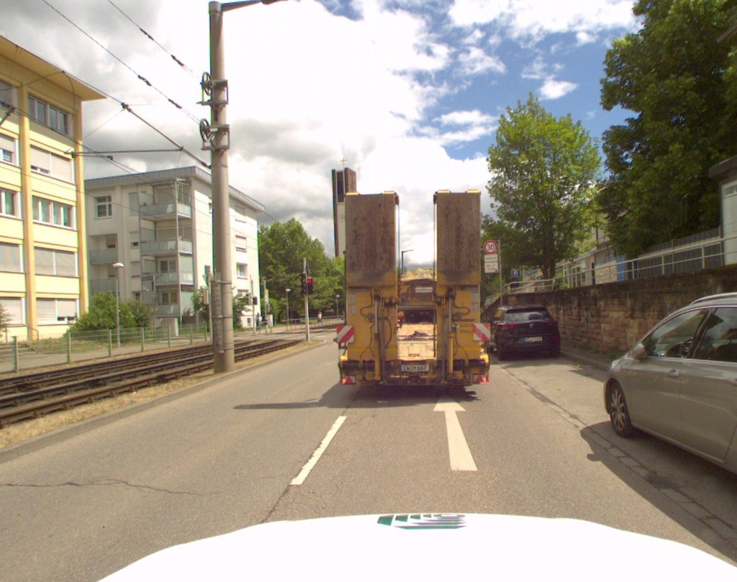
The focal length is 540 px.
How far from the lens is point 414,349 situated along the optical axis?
9695 mm

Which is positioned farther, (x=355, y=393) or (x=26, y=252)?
(x=26, y=252)

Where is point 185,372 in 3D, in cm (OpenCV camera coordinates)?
(-506, 229, 1560)

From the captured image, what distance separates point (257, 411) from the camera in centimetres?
843

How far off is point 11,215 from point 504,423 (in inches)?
1164

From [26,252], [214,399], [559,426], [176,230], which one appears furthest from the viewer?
[176,230]

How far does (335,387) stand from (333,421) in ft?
8.32

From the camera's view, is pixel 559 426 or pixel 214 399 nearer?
pixel 559 426

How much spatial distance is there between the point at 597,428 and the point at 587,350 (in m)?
9.10

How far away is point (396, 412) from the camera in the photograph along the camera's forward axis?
7908mm

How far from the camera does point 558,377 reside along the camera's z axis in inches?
431

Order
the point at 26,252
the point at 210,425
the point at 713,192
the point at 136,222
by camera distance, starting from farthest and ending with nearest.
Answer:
1. the point at 136,222
2. the point at 26,252
3. the point at 713,192
4. the point at 210,425

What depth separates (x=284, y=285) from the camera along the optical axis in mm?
66100

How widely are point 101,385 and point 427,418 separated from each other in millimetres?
10120

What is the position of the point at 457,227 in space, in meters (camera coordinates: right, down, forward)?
(1.50, -1.04, 8.90)

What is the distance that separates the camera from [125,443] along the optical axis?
656 cm

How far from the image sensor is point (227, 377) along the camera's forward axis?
12459 millimetres

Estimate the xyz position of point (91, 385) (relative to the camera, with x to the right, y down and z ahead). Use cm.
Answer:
(-673, 231, 1380)

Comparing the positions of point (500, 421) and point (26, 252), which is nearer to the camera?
point (500, 421)

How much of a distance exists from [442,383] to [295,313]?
222ft

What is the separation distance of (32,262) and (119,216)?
22.4 m

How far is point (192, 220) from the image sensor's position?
4785 cm

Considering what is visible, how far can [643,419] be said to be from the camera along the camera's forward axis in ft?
17.5
